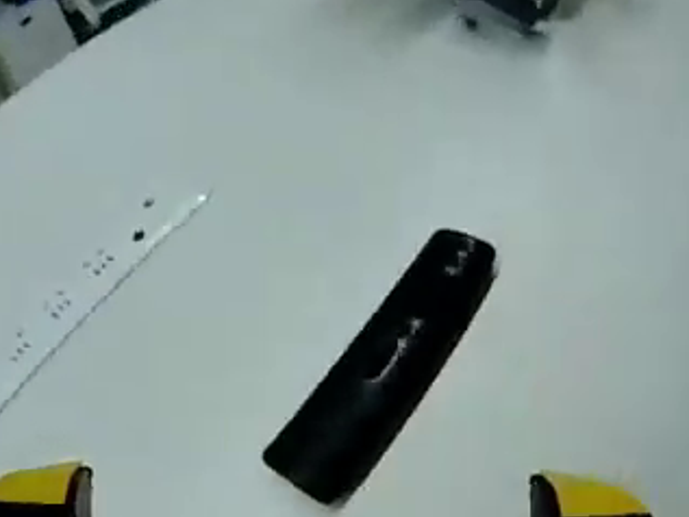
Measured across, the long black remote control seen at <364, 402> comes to 4.0 centimeters.
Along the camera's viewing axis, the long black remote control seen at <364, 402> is 19.1 centimeters out.
